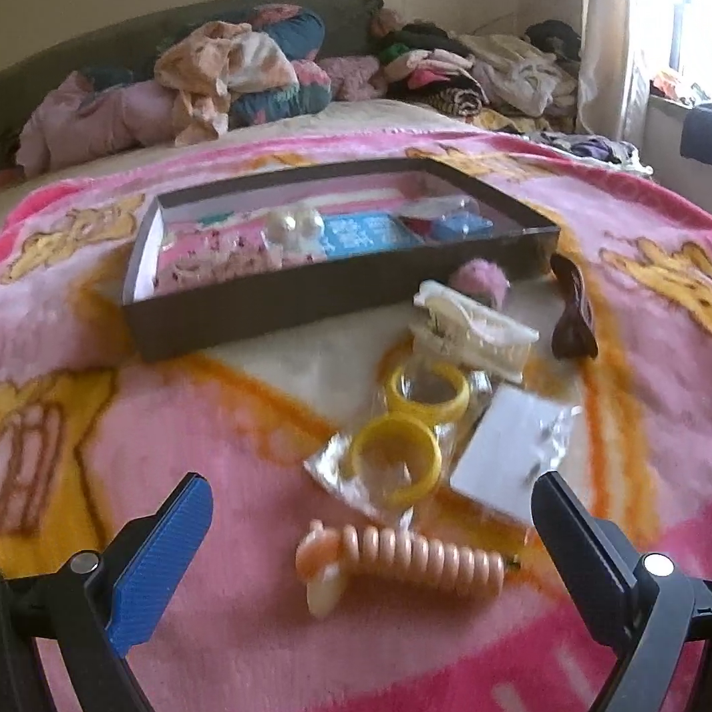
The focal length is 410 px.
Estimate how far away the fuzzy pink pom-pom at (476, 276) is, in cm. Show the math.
True size ≈ 3.3 cm
Endpoints: (458, 268), (507, 292)
Apparent size = √((507 - 458)² + (292 - 268)²) = 55 px
Depth = focal length × true size / apparent size = 410 × 3.3 / 55 = 24.6 cm
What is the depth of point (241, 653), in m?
0.109
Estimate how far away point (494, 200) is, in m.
0.339
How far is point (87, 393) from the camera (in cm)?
19.5
